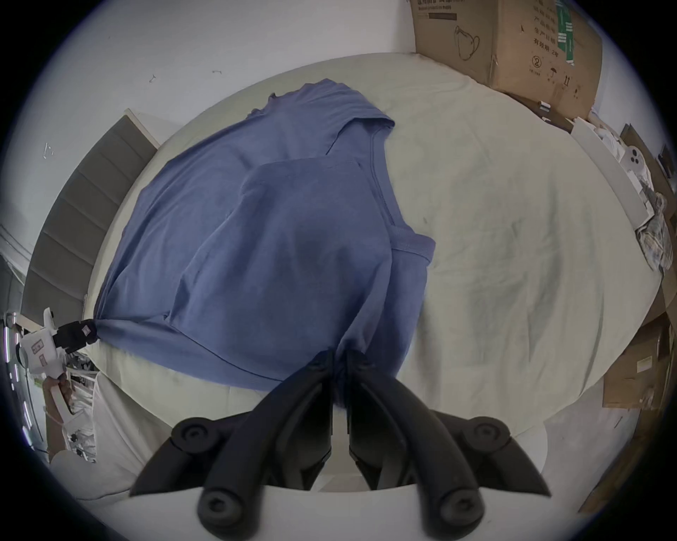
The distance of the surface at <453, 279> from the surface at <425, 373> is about 6.8 cm.
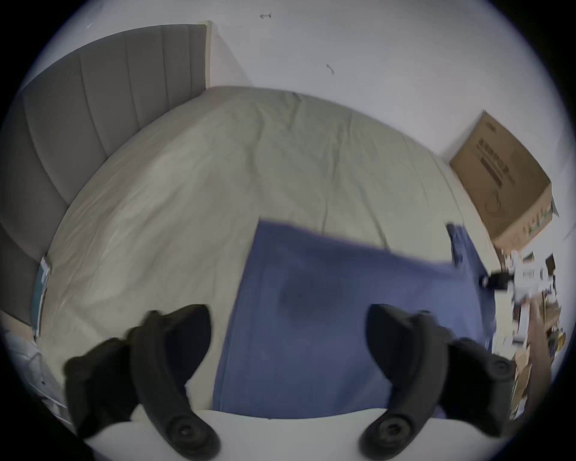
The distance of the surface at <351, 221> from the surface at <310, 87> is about 75.5 cm.
